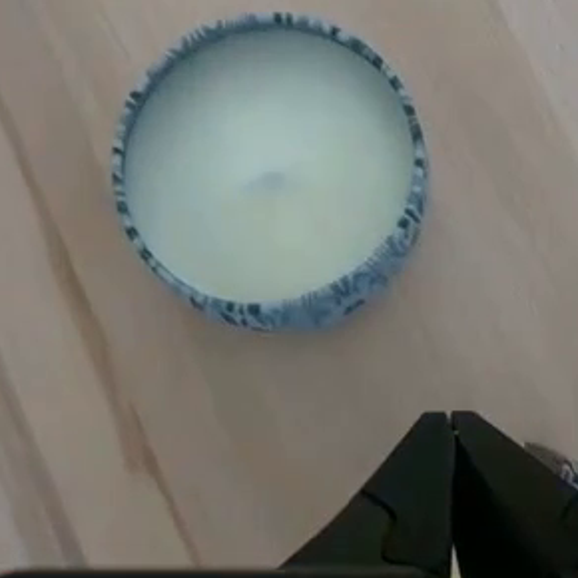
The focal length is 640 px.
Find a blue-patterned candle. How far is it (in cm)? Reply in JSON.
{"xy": [272, 170], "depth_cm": 12.7}
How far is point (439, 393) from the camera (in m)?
0.153
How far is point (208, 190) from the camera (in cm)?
12.6
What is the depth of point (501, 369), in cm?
15.4
